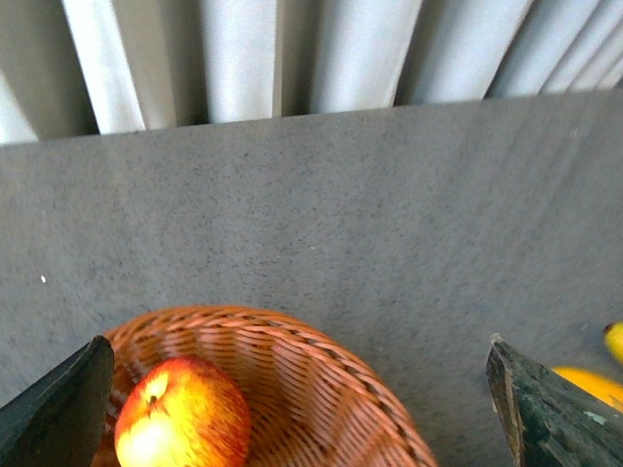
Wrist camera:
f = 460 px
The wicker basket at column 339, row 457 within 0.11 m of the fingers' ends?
No.
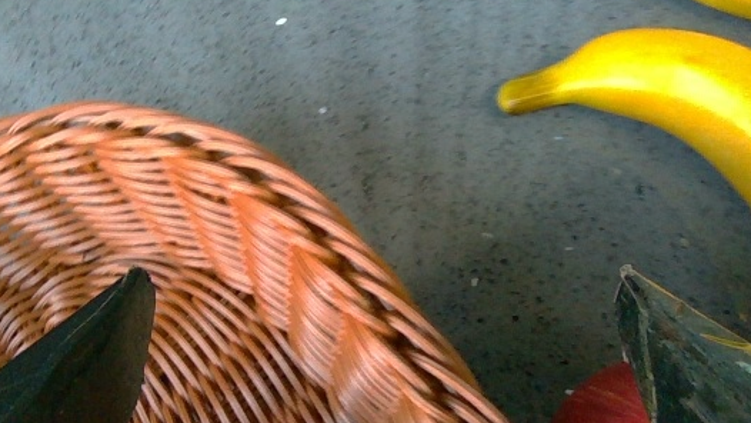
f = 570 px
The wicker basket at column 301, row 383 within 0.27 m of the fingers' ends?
Yes.
